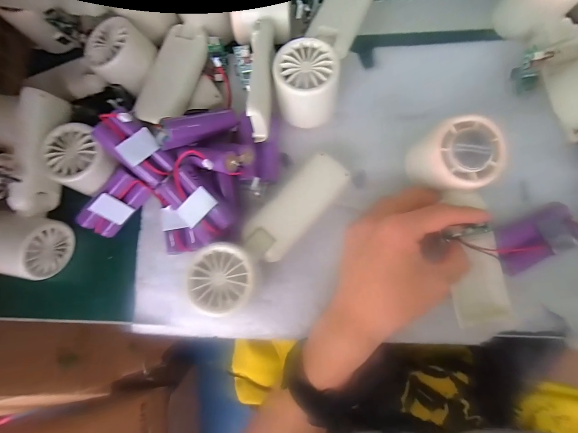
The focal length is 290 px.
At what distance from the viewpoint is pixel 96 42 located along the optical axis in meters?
0.26

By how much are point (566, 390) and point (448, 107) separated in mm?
321

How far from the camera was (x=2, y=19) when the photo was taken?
287 mm

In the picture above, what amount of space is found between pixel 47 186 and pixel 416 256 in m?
0.33

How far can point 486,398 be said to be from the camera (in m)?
0.28

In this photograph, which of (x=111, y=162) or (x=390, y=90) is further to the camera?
(x=390, y=90)

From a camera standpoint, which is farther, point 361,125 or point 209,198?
point 361,125

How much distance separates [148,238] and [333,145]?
0.20 meters

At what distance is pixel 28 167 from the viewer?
24.5 centimetres

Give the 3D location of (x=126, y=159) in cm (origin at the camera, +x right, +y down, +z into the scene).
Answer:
(-13.8, -4.8, 24.4)

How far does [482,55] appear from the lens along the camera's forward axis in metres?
0.28

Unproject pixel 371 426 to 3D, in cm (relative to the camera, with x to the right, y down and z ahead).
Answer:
(8.6, 22.1, 30.2)

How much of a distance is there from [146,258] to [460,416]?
33.6 centimetres

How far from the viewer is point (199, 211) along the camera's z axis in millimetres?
237

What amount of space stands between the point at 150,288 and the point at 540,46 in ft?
1.38

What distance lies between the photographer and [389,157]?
0.886 ft

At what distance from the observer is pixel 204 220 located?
24.0cm

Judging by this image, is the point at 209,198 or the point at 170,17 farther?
the point at 170,17

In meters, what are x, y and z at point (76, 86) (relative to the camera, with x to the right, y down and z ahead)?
(-0.214, -0.131, 0.289)

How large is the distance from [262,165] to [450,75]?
0.674ft

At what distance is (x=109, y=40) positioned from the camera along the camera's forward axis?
0.26 metres
